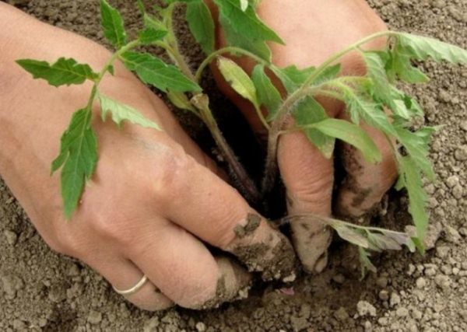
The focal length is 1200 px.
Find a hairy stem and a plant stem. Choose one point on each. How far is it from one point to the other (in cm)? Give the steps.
Hairy stem: pixel (297, 99), depth: about 57.4 cm
Plant stem: pixel (206, 110), depth: about 60.5 cm
Offset across the image: about 4.4 cm
Depth offset = 60.5 - 57.4 = 3.1 cm
Straight-line distance = sqrt(offset across the image^2 + depth offset^2) = sqrt(4.4^2 + 3.1^2) = 5.4 cm
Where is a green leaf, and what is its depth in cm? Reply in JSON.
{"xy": [76, 159], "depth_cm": 56.2}
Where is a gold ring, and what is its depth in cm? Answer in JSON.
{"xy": [133, 288], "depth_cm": 62.1}
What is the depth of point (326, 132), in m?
0.562
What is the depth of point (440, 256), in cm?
64.6
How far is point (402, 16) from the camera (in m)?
0.703
